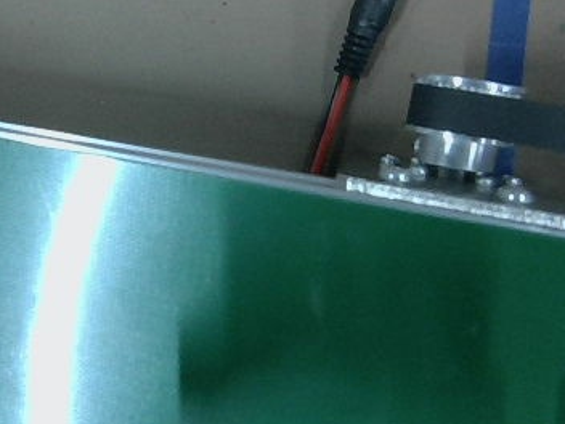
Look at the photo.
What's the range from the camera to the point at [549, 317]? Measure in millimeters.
The depth is 153 mm.
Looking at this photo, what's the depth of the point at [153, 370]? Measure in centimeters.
17.0 cm or so.
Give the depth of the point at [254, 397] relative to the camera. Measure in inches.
The point at [254, 397] sits about 6.6 in away.
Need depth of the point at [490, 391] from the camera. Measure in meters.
It's about 0.158 m away.
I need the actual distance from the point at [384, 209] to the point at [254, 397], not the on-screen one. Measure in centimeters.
About 5.1 cm.
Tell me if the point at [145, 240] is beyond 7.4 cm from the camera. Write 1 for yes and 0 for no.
1
